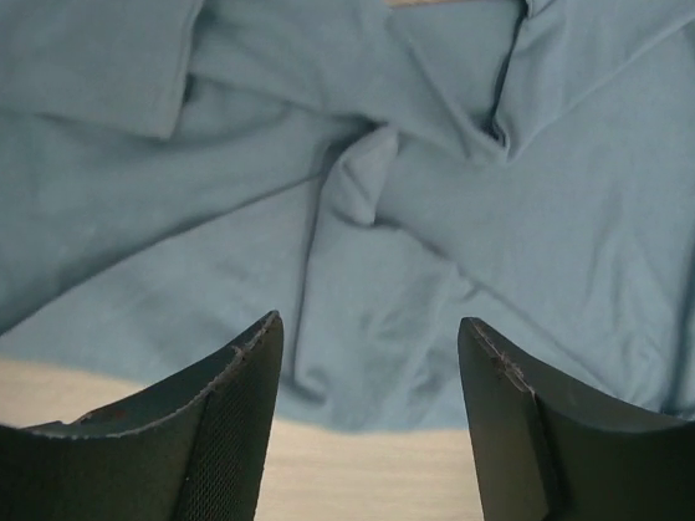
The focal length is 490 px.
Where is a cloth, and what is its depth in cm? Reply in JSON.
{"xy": [228, 142], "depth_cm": 25.0}
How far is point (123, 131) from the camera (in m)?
0.234
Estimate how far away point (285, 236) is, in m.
0.272
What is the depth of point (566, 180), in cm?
32.0
